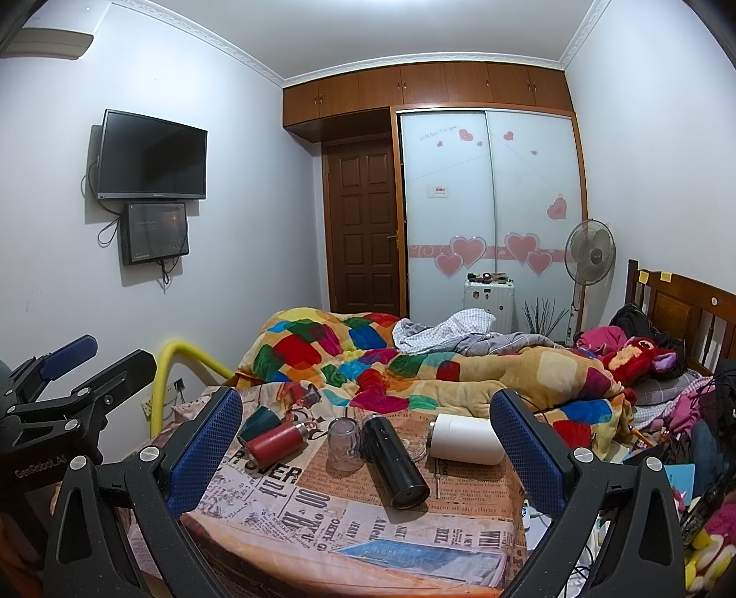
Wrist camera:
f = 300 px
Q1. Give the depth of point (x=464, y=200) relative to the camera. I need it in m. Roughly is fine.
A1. 2.1

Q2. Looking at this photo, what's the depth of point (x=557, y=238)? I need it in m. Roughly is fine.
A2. 1.9

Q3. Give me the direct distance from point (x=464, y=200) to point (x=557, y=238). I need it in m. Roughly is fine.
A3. 0.8

